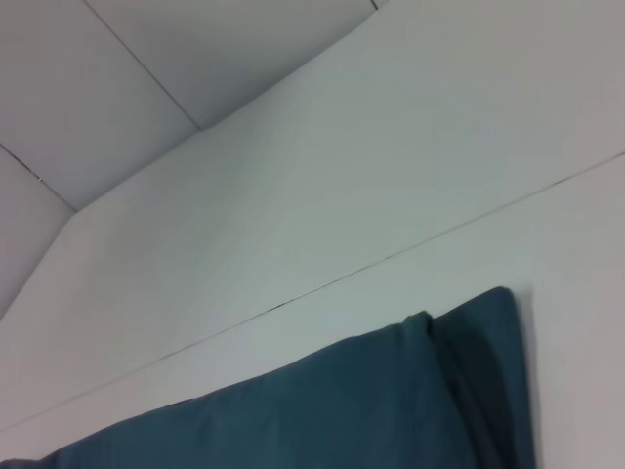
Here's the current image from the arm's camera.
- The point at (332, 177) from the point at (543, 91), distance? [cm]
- Around 22.5 centimetres.
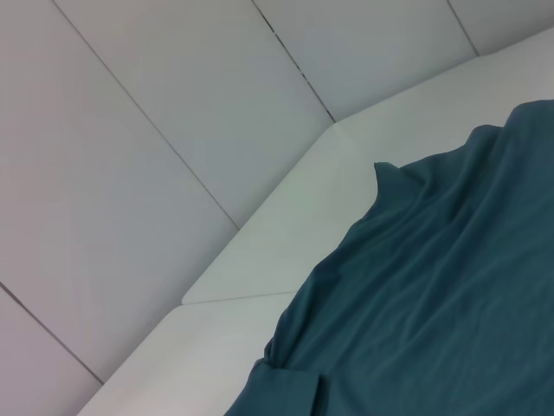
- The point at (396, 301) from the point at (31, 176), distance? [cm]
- Around 63.9 centimetres.
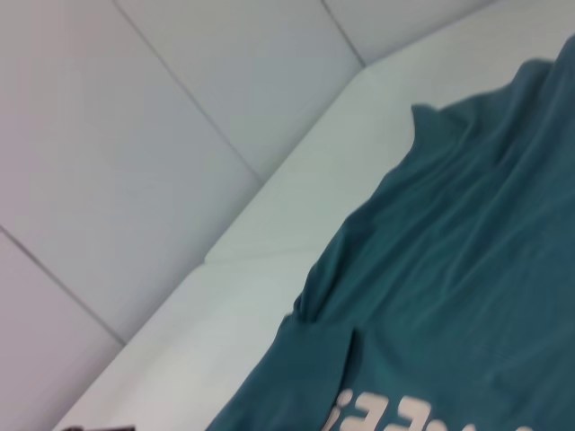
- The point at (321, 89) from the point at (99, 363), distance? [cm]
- Around 68.9 centimetres.
